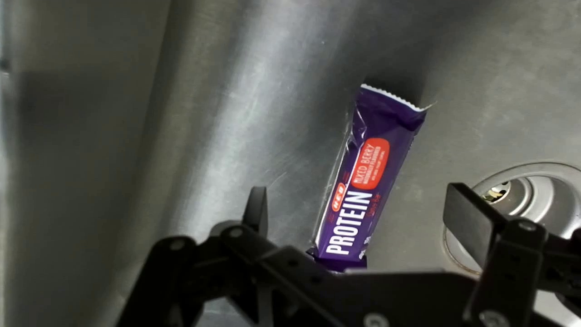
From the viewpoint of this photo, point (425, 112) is 0.205 m away.
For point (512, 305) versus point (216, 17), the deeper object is point (216, 17).
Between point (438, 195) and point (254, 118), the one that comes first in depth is point (254, 118).
